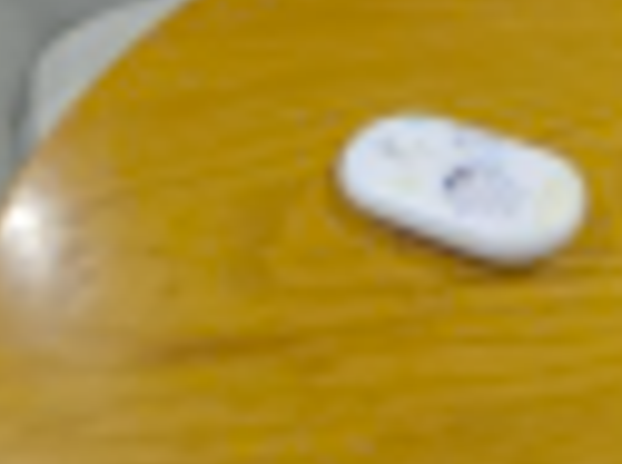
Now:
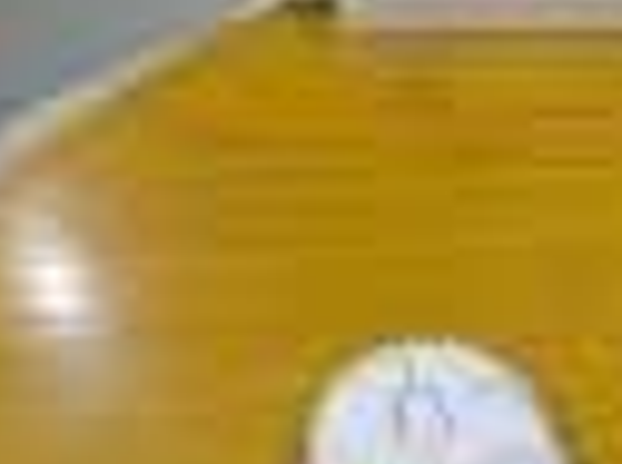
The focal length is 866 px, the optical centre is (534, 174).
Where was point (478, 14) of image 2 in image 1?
out of view
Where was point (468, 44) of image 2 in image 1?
out of view
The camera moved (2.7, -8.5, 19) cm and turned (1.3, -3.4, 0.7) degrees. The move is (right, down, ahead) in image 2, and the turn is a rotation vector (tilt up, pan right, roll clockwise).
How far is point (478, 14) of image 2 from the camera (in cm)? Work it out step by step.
Same point in image 1: out of view, so can't triangulate
Estimated depth ≈ 33.5 cm
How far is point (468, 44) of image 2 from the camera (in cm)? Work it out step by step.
Same point in image 1: out of view, so can't triangulate
Estimated depth ≈ 33.2 cm
